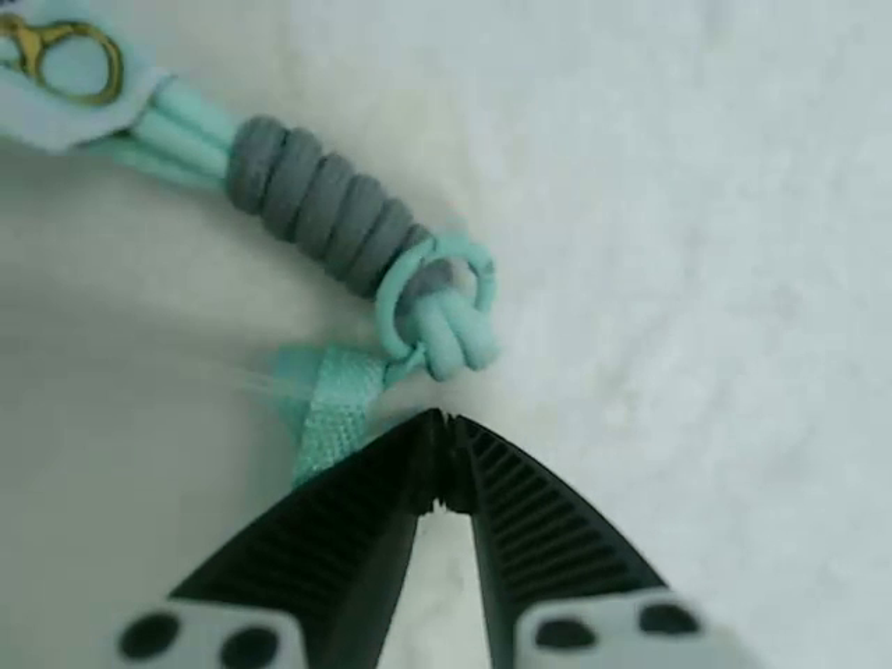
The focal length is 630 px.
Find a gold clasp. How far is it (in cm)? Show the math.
Location: (35, 41)
Edges: (20, 56), (122, 67)
Size in the image = √((122 − 20)² + (67 − 56)²) = 103 px
Real size ≈ 1.6 cm
Distance = focal length × real size ÷ size in the image = 630 × 1.6 ÷ 103 = 9.8 cm
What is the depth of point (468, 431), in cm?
12.8
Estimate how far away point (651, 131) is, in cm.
13.5
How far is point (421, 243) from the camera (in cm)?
11.9
